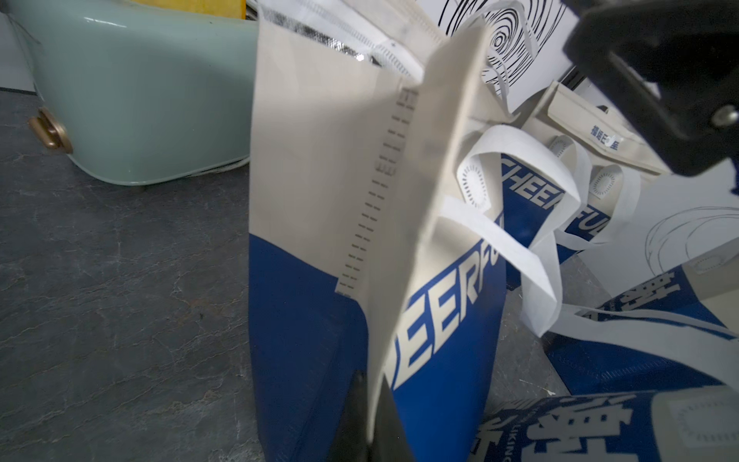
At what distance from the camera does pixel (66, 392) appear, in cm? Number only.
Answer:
18.9
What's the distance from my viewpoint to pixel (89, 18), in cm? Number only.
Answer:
18.8
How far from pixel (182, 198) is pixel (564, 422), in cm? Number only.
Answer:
41.4
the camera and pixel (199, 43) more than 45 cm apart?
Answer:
no
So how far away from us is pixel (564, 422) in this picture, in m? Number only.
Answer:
0.175
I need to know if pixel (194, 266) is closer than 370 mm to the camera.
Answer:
yes
